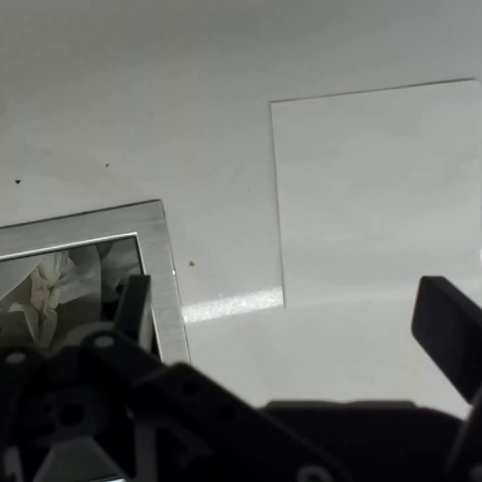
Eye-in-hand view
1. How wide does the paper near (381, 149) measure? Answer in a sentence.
It measures about 0.120 m.
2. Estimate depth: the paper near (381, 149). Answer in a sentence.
I'd estimate 0.278 m.
